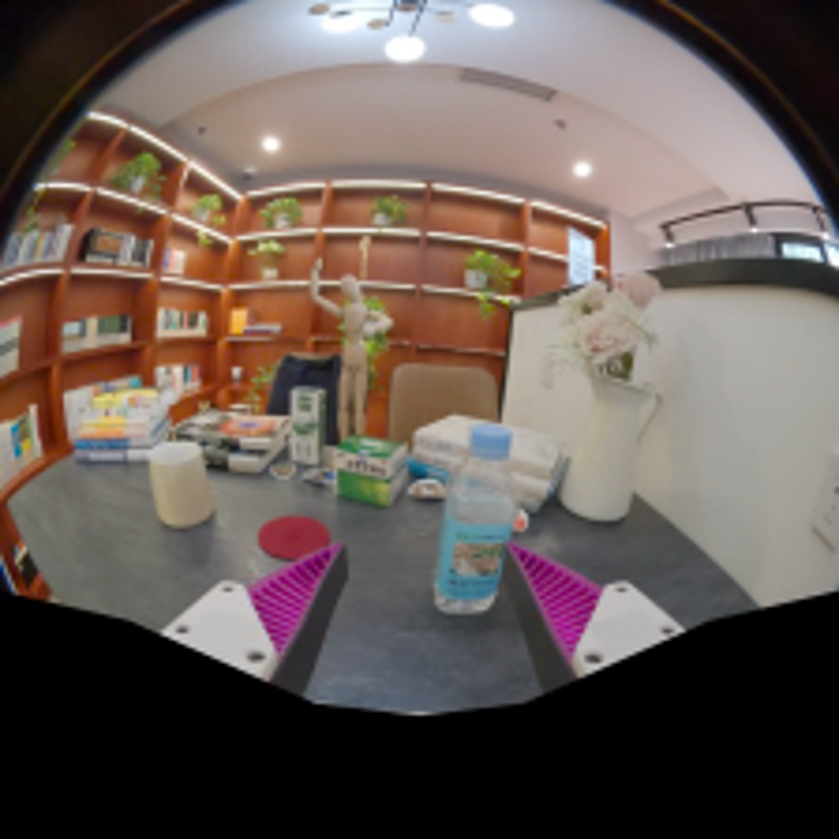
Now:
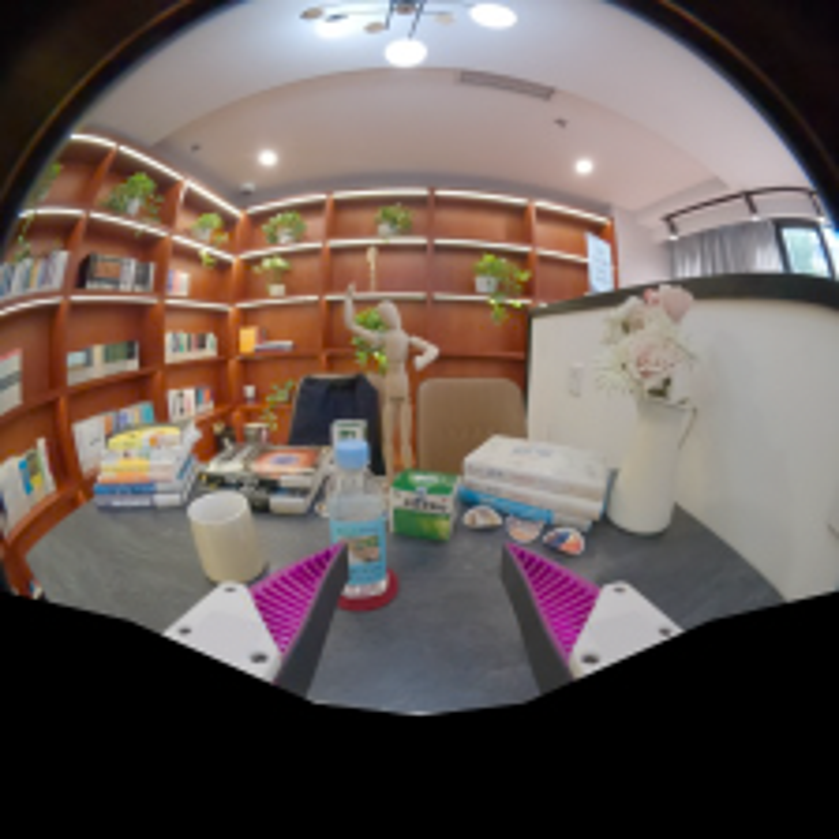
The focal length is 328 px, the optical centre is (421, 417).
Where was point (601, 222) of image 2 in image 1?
[597, 226]
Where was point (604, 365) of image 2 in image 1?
[556, 343]
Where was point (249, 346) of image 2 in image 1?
[238, 327]
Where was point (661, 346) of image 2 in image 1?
[614, 324]
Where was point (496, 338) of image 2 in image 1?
[482, 334]
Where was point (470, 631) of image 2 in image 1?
[389, 589]
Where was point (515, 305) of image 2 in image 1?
[502, 301]
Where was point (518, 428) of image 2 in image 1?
[491, 418]
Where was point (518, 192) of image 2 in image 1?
[515, 192]
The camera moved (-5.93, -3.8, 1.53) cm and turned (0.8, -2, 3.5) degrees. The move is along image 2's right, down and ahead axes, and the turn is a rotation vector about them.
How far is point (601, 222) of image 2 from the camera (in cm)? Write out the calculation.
Same point in image 1: (597, 226)
Lens distortion: too large to triangulate
Estimated depth ~ 212.7 cm
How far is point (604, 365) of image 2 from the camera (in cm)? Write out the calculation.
Same point in image 1: (556, 343)
Lens distortion: too large to triangulate
Estimated depth ~ 41.1 cm
